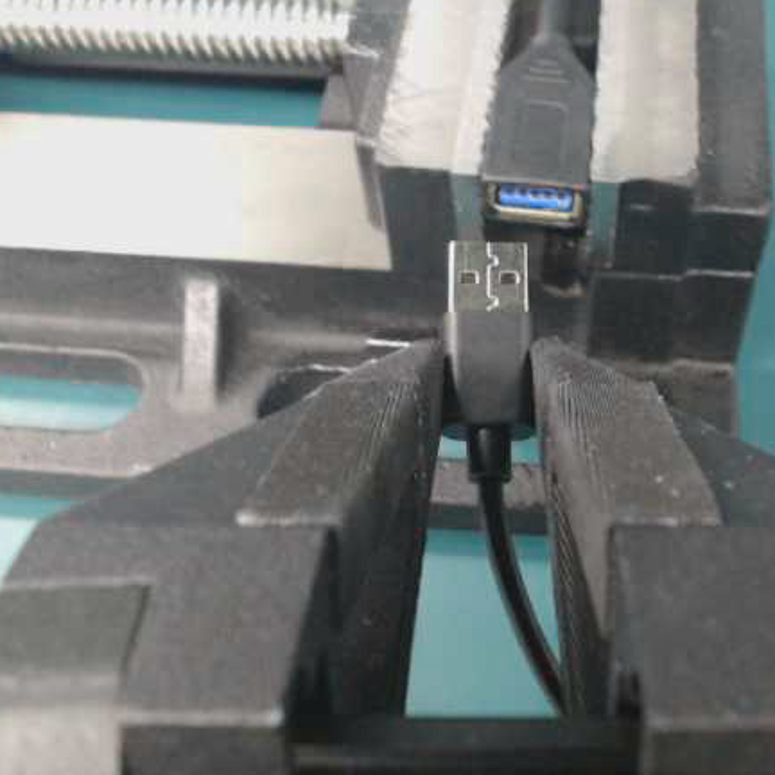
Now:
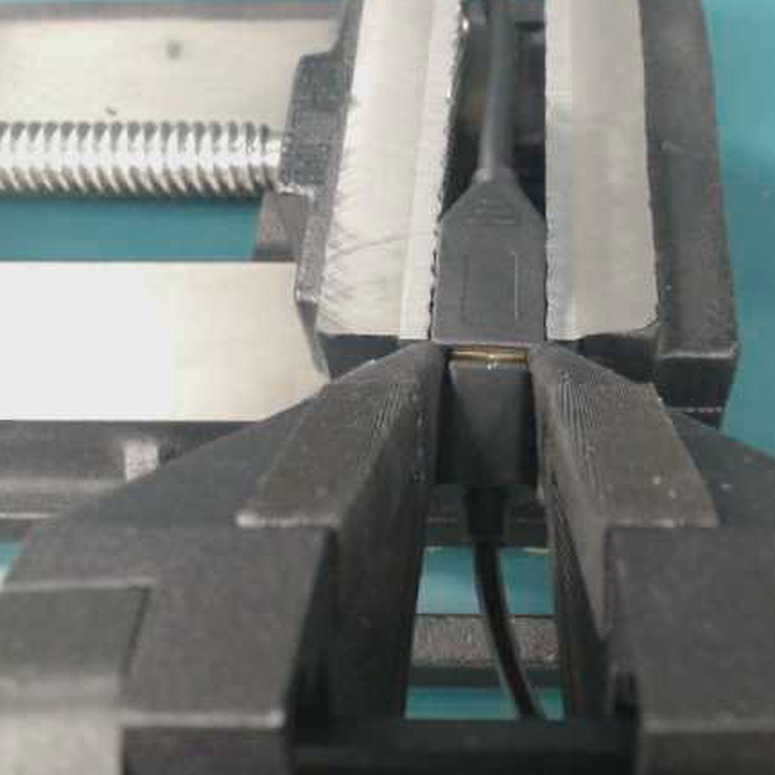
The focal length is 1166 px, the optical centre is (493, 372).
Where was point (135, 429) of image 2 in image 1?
[196, 267]
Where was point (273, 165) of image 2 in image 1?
[341, 38]
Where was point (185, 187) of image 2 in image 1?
[258, 55]
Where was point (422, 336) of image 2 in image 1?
[473, 172]
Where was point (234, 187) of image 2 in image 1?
[304, 57]
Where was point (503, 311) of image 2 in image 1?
[550, 154]
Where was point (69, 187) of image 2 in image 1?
[150, 50]
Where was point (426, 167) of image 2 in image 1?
[485, 31]
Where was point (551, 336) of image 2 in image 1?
[594, 179]
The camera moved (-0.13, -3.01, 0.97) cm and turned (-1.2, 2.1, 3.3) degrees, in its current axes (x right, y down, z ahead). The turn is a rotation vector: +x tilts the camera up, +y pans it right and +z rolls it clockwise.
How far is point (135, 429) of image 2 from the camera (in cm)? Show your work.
Match in image 1: (196, 267)
Lens distortion: small
With the camera's turn undone = (196, 267) rotated by (1.2, -2.1, -3.3) degrees = (143, 260)
Parallax in y = 260 − 429 = -169 px
Pixels from centre = 260 − 372 = -112 px
Depth = (focal length × move down − pixels from centre × move ahead) / parallax = (1166 × (-3.01) − (-112) × 0.97) / (-169) = (-3509.66 − (-108.64)) / (-169) = -3401.02 / (-169) = 20.1 cm
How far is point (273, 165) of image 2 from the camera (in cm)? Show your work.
Match in image 1: (341, 38)
Lens distortion: small
With the camera's turn undone = (341, 38) rotated by (1.2, -2.1, -3.3) degrees = (276, 20)
Parallax in y = 20 − 165 = -145 px
Pixels from centre = 20 − 372 = -352 px
Depth = (focal length × move down − pixels from centre × move ahead) / parallax = (1166 × (-3.01) − (-352) × 0.97) / (-145) = (-3509.66 − (-341.44)) / (-145) = -3168.22 / (-145) = 21.8 cm
